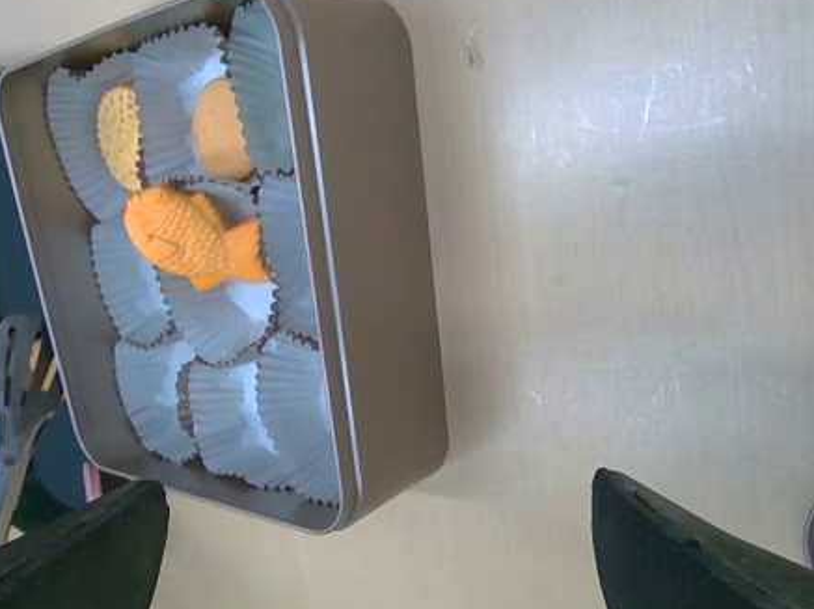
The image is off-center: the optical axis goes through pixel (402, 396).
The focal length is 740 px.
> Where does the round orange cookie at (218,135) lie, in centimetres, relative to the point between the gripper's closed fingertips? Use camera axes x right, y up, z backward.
(-6.9, 12.5, -14.8)
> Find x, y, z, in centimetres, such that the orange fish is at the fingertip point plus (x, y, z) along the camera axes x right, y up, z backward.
(-8.5, 8.7, -14.7)
